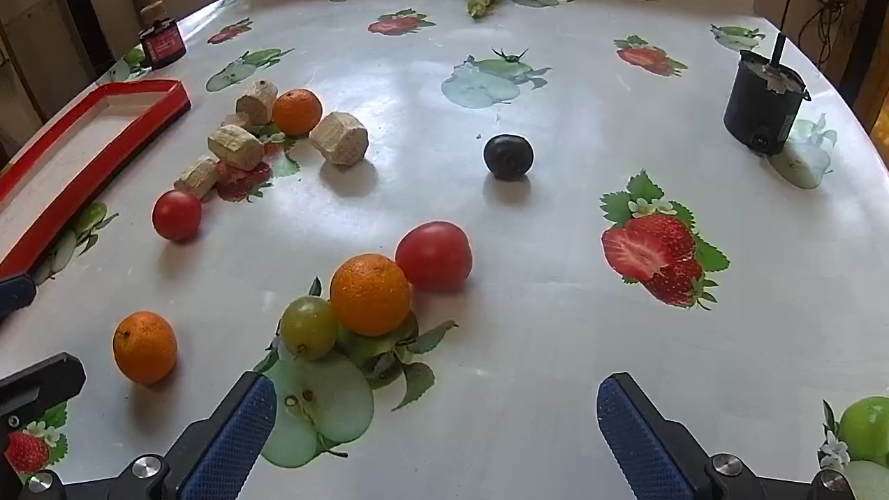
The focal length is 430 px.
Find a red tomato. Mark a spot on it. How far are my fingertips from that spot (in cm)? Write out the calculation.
Where the fingertips would meet: at (439, 375), depth ≈ 12.9 cm
Red tomato: at (434, 253), depth ≈ 18.4 cm
Ahead = object depth − fingertip depth = 18.4 − 12.9 = 5.5 cm
Right of the fingertips ≈ -0.2 cm
Down from the fingertips ≈ -3.8 cm
Distance = √(ahead² + right² + down²) = √(5.5² + (-0.2)² + (-3.8)²) = 6.7 cm
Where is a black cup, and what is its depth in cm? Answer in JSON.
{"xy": [767, 96], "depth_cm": 22.3}
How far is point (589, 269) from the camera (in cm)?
20.1
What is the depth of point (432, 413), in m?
0.16
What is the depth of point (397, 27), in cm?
41.8
